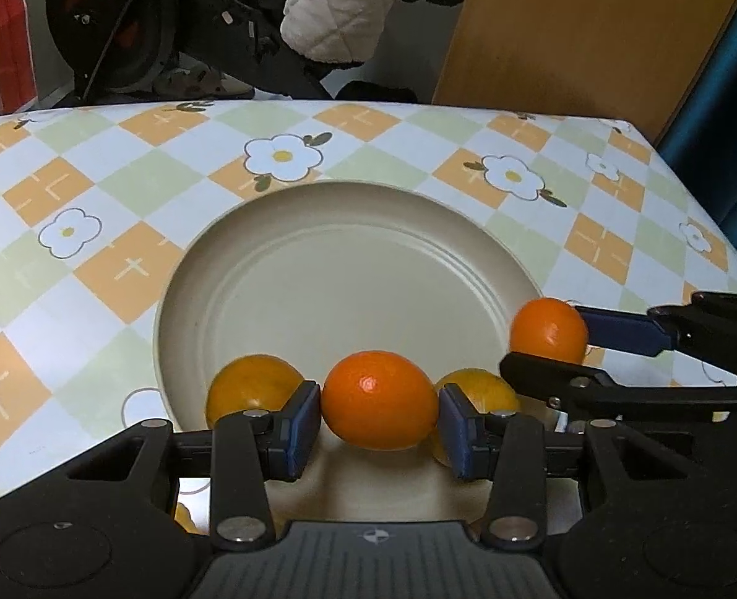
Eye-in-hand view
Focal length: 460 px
How far does pixel column 78, row 338 lie from the point of view of this shot?
=> 20.5 cm
Camera-to-pixel column 124, row 242 range?
=> 24.5 cm
What's the camera depth reading for pixel column 406, row 293?
=> 25.3 cm
Is pixel column 47, row 189 less than 40 cm out from the lens?
=> yes
Report the depth value at pixel column 661, row 208.
=> 37.8 cm
Please report the distance between the lens and pixel column 141, row 84.
=> 100.9 cm
Give me the depth of pixel column 525, row 251.
=> 30.1 cm
Report the point-to-point distance between pixel column 78, row 338 and pixel column 124, row 242.
=> 6.7 cm
